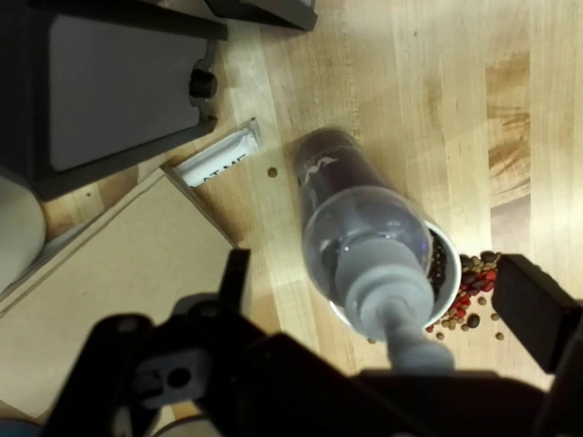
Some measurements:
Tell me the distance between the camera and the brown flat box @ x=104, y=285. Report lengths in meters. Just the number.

0.303

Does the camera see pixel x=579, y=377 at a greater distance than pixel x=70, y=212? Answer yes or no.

No

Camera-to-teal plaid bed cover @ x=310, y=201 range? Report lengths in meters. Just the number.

Teal plaid bed cover not found

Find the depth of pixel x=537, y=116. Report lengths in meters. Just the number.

0.283

